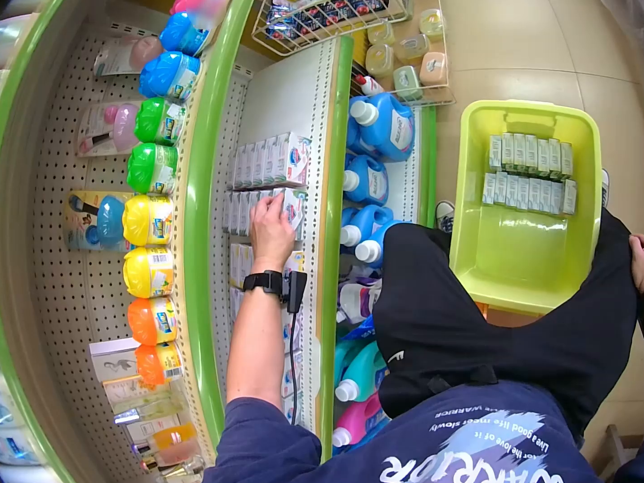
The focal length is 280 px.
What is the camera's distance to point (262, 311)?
391 mm

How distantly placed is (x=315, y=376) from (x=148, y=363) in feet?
1.181

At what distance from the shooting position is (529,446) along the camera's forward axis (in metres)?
0.158

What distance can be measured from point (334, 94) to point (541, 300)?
69.5 centimetres

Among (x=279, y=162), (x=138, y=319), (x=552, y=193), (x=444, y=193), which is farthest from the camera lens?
(x=444, y=193)

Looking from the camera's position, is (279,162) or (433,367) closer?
(433,367)

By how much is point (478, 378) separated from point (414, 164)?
0.667 meters

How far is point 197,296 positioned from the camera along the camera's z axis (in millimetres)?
318

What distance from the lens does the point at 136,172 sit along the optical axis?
29.2 centimetres

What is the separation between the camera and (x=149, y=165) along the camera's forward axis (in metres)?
0.292

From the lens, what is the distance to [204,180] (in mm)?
313

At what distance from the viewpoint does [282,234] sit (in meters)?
0.443

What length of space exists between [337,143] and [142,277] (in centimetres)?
41.7

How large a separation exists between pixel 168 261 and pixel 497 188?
0.846m

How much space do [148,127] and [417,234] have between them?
49.4 centimetres

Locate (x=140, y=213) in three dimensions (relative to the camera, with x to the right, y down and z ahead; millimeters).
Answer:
(-230, -35, 294)

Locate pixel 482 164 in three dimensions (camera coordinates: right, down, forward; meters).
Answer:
(0.508, -0.253, 0.757)

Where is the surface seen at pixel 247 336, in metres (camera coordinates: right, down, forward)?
(-0.109, 0.134, 0.370)

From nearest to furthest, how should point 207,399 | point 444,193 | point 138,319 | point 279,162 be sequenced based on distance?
point 138,319, point 207,399, point 279,162, point 444,193

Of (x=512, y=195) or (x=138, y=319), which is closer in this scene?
(x=138, y=319)

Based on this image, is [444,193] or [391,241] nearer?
[391,241]

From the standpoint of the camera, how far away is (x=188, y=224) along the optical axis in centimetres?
31.1

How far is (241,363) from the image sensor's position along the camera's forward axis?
0.346 m
